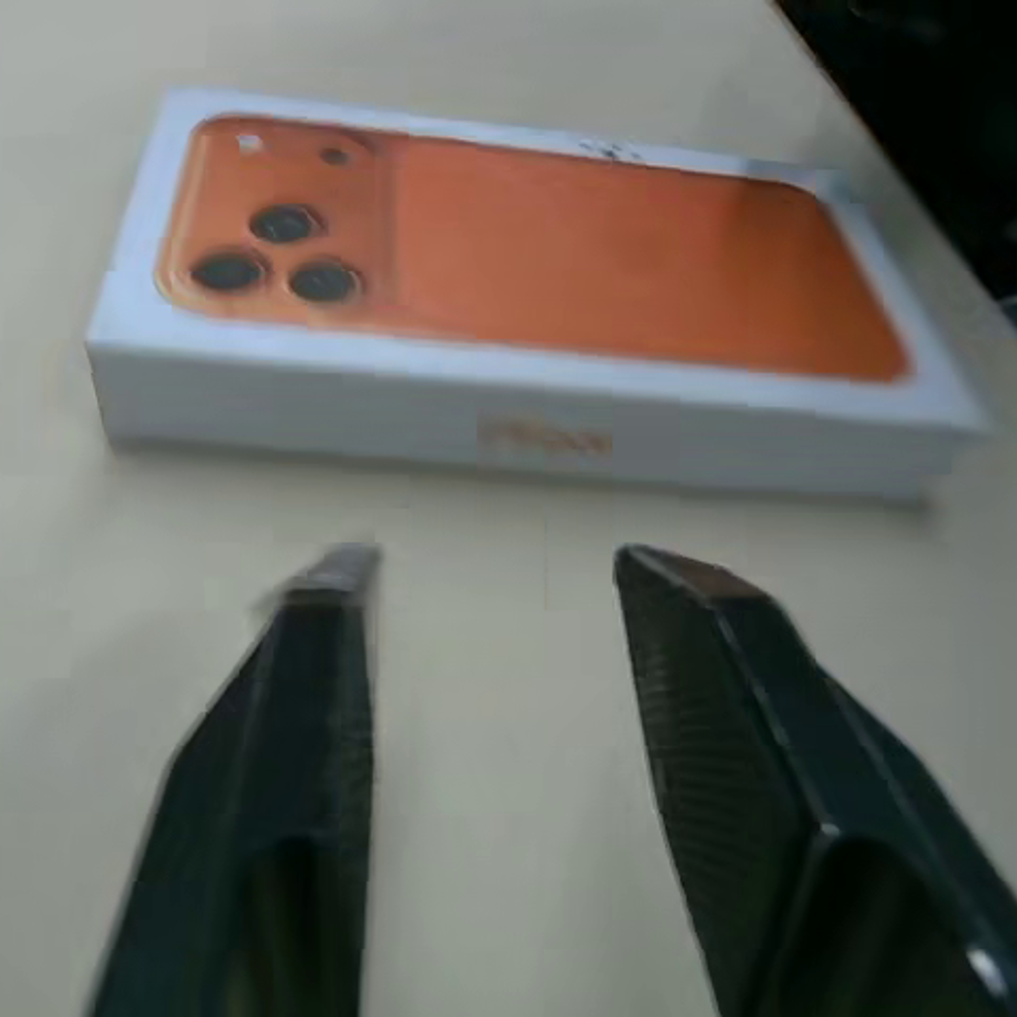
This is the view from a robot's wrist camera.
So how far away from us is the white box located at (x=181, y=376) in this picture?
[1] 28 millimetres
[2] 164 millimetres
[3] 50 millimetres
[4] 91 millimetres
[2]
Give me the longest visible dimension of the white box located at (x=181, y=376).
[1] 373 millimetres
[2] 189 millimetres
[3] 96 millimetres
[2]
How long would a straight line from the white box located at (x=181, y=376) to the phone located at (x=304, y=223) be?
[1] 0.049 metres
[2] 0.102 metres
[1]
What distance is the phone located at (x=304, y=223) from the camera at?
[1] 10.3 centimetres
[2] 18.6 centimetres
[2]
